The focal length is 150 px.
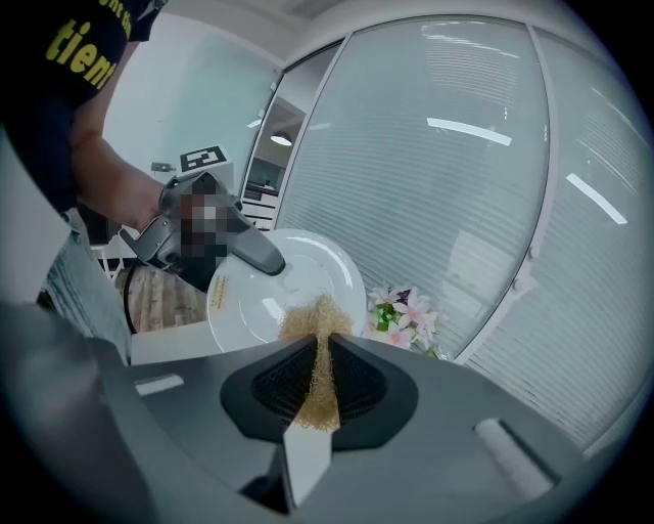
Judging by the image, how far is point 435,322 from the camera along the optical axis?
0.982ft

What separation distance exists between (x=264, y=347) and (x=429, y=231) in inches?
19.83

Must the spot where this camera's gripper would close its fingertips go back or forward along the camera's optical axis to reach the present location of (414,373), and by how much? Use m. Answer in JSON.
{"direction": "back", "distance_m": 0.055}

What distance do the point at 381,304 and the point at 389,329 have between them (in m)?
0.06

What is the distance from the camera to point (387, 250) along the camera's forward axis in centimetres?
50.8

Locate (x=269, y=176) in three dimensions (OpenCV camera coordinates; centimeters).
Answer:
(-102.9, -149.9, 247.9)

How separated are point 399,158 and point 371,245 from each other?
0.33 m

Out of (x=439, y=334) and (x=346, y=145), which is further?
(x=346, y=145)

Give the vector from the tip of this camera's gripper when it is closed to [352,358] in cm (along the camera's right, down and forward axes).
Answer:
(2.2, 0.5, -2.7)

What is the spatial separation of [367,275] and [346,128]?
658 millimetres

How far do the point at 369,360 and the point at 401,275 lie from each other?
0.47 metres

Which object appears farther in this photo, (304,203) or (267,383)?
(304,203)

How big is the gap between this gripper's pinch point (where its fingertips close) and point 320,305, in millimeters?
20

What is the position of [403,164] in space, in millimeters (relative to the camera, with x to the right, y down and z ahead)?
(262, -325, 442)

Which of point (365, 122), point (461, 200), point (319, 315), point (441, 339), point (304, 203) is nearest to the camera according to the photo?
point (319, 315)

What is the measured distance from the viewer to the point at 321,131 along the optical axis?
66.8 centimetres

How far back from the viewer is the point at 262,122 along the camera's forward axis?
3.940 feet

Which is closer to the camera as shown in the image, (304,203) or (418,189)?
(418,189)

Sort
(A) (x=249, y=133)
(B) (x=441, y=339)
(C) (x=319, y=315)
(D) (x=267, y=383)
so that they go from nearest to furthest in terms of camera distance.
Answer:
(D) (x=267, y=383) → (C) (x=319, y=315) → (B) (x=441, y=339) → (A) (x=249, y=133)

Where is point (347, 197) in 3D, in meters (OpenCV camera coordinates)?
(0.088, -0.256, 0.598)

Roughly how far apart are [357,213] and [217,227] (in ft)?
1.73

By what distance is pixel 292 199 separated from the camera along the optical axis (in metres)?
0.83

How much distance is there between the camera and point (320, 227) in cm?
70.6

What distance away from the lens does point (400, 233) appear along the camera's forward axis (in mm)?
476

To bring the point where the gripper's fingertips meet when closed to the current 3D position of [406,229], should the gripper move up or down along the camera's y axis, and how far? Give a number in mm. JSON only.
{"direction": "up", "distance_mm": 150}

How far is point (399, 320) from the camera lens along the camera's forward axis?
27.8 cm

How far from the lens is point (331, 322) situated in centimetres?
11.3
